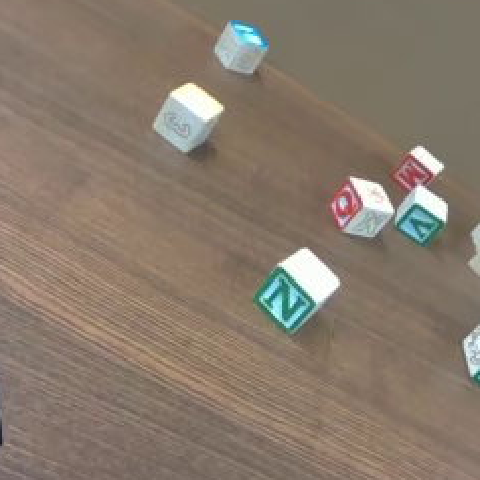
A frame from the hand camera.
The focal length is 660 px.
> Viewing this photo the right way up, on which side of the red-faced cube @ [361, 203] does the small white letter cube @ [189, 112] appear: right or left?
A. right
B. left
B
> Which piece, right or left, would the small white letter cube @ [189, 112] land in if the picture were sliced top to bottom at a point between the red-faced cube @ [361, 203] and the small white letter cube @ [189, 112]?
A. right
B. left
B
